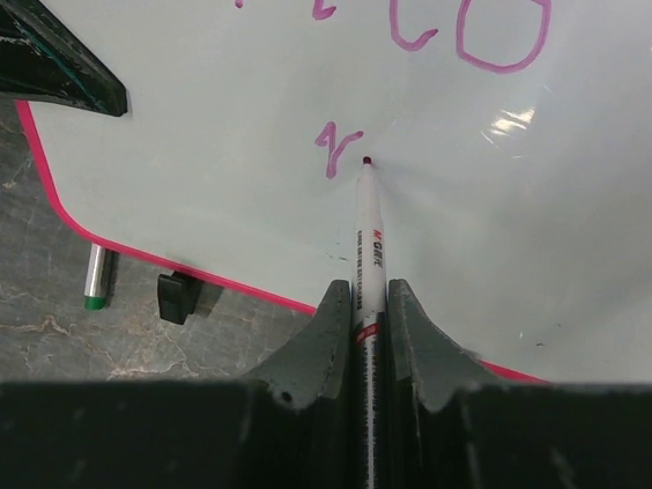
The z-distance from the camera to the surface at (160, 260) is 27.1 cm.
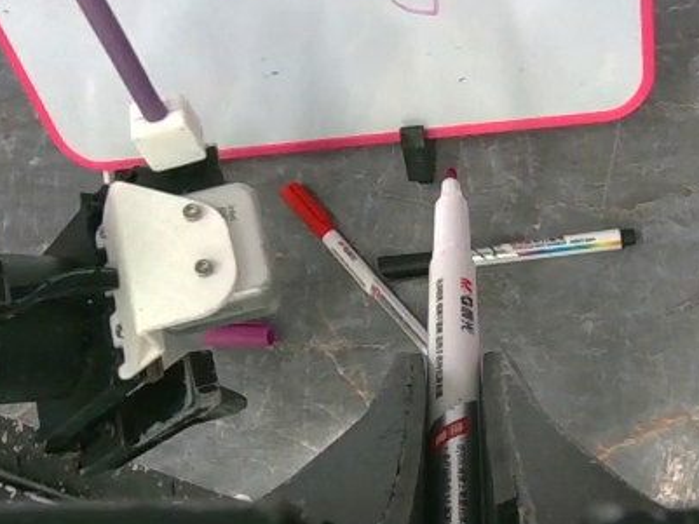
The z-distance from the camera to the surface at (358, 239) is 44.3 cm.
